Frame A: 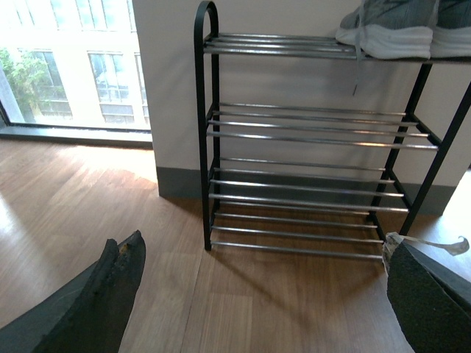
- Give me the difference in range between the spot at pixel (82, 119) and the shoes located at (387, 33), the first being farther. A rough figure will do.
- Close to 91 cm.
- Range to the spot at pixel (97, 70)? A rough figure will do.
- Its depth is about 123 cm.
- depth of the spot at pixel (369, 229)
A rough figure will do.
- 87 cm from the camera.
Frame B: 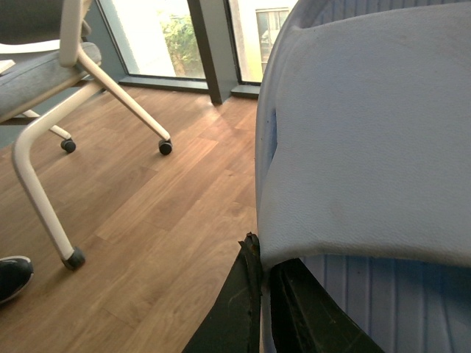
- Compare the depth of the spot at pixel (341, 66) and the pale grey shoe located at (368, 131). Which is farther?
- The farther one is the spot at pixel (341, 66).
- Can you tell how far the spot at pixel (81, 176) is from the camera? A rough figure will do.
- About 112 cm from the camera.
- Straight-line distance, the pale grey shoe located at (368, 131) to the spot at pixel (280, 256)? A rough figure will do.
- My estimate is 4 cm.
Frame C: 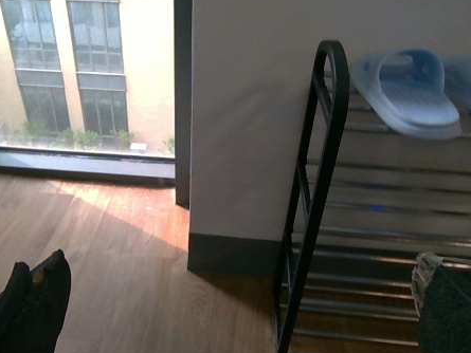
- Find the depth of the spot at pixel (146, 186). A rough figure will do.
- Depth: 112 cm.
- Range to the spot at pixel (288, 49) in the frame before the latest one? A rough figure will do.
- 12 cm from the camera.
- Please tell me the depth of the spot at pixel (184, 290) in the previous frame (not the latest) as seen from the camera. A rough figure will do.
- About 67 cm.
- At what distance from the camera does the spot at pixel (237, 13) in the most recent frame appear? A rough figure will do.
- Roughly 56 cm.
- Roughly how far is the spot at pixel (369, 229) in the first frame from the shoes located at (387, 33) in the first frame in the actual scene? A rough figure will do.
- Roughly 59 cm in a straight line.
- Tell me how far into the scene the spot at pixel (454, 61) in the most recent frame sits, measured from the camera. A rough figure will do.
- 55 cm, roughly.
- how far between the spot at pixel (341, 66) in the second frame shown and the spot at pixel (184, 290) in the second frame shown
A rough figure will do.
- 66 cm or so.
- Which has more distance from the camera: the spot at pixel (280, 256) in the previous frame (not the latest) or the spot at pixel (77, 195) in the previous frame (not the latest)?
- The spot at pixel (77, 195) in the previous frame (not the latest).
